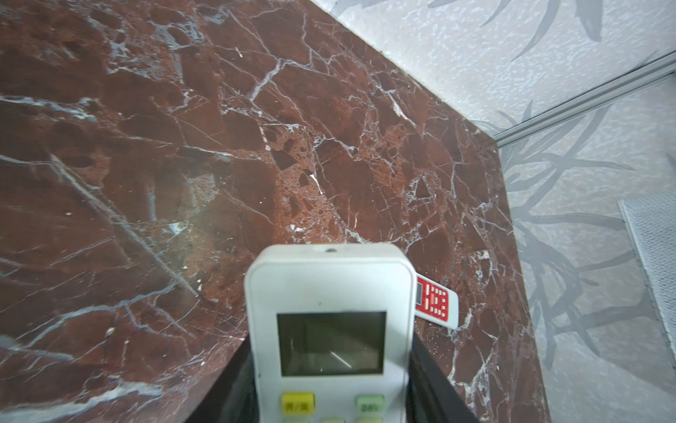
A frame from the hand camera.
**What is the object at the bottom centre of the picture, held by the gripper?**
A white remote control

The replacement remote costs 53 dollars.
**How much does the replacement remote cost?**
The replacement remote costs 53 dollars.

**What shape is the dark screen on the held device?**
Rectangular

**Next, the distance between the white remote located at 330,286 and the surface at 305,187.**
approx. 225mm

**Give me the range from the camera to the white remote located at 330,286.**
approx. 73mm

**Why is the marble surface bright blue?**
It isn't blue; it's reddish-brown.

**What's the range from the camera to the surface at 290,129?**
approx. 296mm

